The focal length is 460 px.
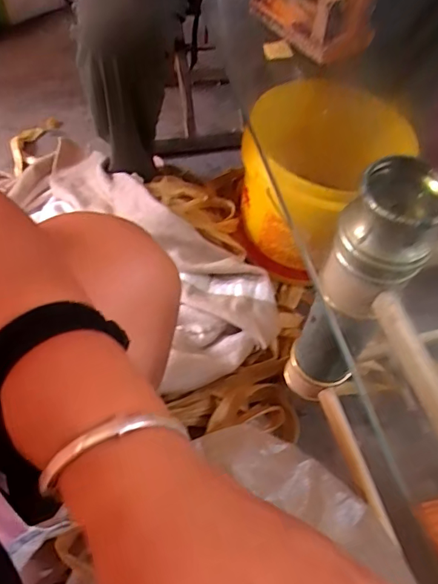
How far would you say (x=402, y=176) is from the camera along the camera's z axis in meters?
0.372

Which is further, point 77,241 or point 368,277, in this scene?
point 368,277

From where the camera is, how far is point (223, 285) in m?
0.681

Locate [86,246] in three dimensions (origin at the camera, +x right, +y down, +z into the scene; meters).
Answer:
(-0.092, -0.032, 0.325)

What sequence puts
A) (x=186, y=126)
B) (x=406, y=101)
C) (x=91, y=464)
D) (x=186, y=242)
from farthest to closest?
(x=186, y=126)
(x=406, y=101)
(x=186, y=242)
(x=91, y=464)

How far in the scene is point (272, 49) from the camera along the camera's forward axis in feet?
1.436

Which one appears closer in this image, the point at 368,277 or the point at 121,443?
the point at 121,443

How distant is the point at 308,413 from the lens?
71.3 cm

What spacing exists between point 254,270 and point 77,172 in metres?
0.405

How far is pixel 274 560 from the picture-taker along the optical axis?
0.134 metres

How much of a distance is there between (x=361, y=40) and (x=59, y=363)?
1.326ft

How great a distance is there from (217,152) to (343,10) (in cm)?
61.8

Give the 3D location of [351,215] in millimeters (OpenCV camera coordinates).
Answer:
(111, -64, 389)

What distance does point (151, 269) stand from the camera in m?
0.359

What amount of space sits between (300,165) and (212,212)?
7.02 inches

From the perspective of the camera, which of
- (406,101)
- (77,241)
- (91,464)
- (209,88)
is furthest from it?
(209,88)

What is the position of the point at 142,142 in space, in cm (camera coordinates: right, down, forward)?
(-12.0, -23.4, 73.1)

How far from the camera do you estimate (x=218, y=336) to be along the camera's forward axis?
66.1cm

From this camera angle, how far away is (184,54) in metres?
0.954

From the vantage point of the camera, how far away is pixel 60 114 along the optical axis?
1.083 meters

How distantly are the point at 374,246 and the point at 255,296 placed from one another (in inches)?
12.84

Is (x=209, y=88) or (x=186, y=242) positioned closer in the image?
(x=186, y=242)
